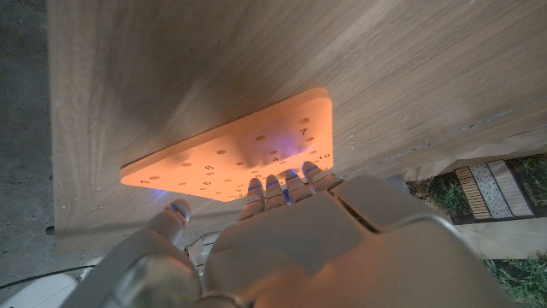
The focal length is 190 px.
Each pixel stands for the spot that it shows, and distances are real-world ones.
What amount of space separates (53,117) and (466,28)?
26.6cm

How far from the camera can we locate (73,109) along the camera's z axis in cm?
11.6

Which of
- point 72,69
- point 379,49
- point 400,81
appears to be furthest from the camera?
point 400,81

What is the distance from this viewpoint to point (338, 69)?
13.2 cm

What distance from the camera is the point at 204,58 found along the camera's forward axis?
103 mm

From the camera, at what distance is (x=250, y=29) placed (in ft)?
0.307

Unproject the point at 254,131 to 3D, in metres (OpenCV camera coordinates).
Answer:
(-0.012, -0.021, 0.159)

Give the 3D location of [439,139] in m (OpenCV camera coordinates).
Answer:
(0.310, -0.031, 0.348)

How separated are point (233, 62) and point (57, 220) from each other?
397 mm

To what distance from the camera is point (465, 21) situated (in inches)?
4.66

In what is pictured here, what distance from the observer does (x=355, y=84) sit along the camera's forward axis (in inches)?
5.92

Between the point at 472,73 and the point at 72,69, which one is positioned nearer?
the point at 72,69

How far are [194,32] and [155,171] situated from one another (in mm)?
142

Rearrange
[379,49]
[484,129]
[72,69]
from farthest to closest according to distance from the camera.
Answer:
[484,129], [379,49], [72,69]

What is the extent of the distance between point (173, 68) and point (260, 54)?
48 mm

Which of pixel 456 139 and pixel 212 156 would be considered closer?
pixel 212 156

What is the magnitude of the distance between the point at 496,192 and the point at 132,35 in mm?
710

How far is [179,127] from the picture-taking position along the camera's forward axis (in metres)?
0.151

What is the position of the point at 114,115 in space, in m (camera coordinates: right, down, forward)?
(-0.103, -0.026, 0.127)

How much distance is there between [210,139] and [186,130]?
2.0 cm

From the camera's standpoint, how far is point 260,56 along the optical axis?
108 mm

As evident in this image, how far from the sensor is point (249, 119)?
0.502 feet

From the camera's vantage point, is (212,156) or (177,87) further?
(212,156)
